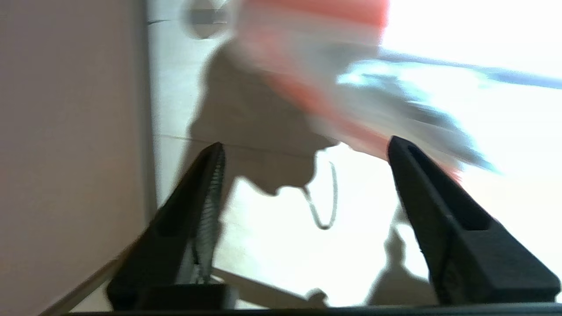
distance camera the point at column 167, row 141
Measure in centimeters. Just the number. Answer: 47.1
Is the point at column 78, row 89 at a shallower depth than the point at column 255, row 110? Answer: yes
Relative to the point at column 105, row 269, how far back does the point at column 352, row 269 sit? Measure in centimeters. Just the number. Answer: 6.3
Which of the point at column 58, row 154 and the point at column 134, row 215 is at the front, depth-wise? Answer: point at column 58, row 154
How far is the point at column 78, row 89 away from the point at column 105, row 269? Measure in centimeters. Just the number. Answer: 25.0
